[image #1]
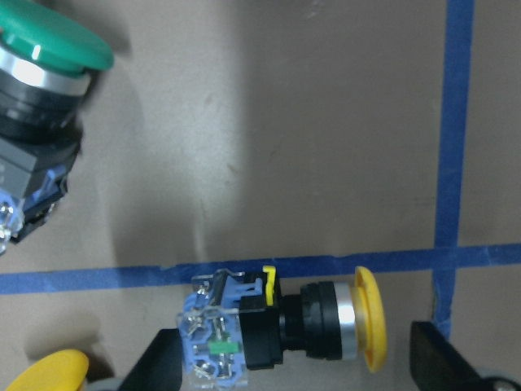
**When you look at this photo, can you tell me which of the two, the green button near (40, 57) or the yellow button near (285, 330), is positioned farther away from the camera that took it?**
the yellow button

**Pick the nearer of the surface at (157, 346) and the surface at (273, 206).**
the surface at (157, 346)

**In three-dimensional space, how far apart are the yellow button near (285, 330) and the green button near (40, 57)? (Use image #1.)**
~118 millimetres

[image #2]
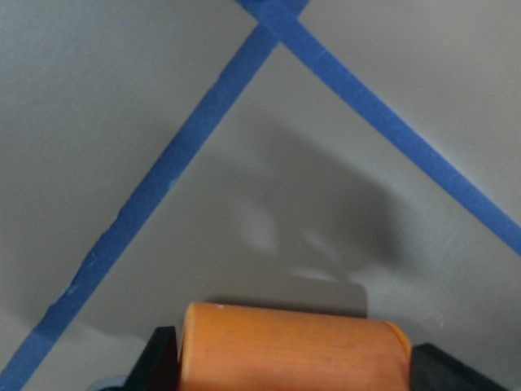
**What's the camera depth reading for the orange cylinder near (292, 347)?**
~131 millimetres

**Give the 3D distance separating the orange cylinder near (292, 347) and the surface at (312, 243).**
~43 millimetres

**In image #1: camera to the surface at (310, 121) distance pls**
~146 millimetres

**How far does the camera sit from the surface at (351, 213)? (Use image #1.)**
~157 millimetres

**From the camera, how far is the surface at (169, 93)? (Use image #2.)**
~137 millimetres

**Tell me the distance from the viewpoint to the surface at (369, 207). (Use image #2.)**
~158 millimetres

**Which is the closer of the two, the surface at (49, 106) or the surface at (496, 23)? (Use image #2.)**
the surface at (49, 106)

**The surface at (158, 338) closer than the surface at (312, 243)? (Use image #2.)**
yep

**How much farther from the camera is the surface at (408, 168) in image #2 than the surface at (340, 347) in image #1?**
23 millimetres

